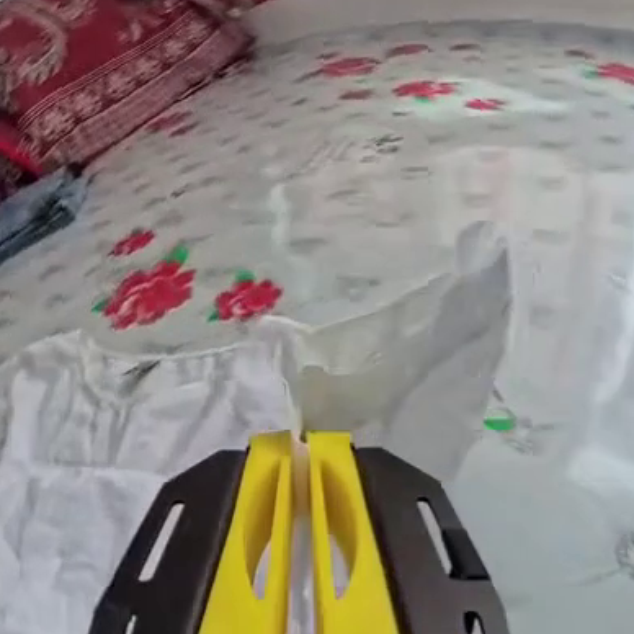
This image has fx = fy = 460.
- distance camera to pixel (22, 572): 31.8 cm
- pixel (167, 311) ↔ pixel (559, 102) distance: 102.1 cm
- pixel (559, 102) camera distance: 101.0 cm
